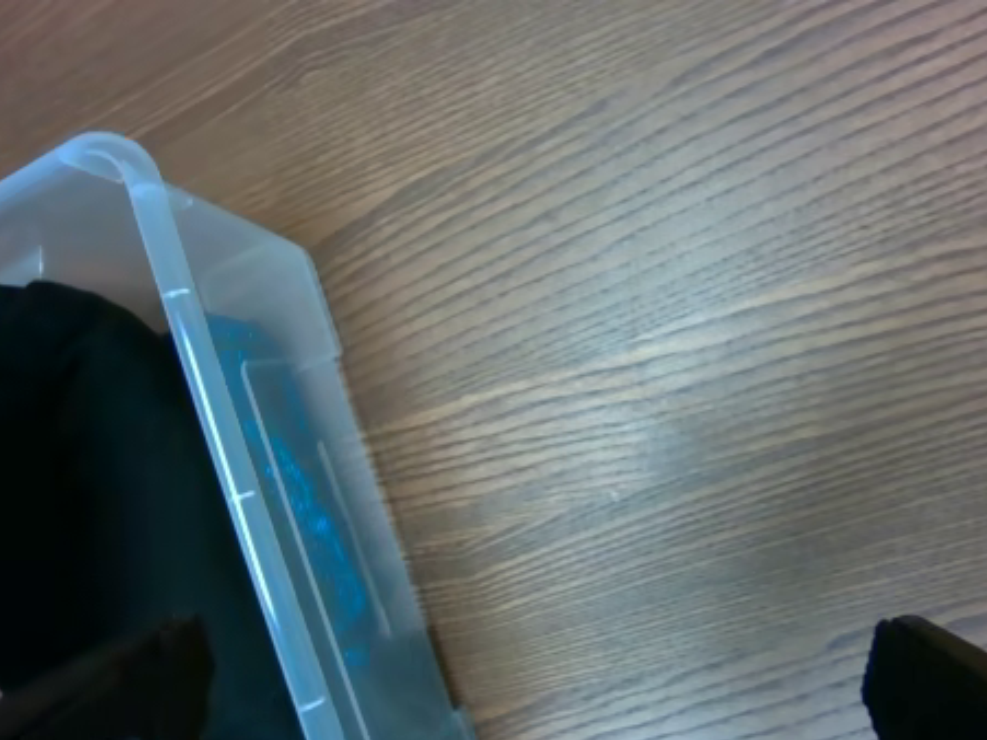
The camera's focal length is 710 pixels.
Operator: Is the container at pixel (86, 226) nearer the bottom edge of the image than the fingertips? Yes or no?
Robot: no
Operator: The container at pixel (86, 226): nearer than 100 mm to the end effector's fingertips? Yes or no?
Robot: no
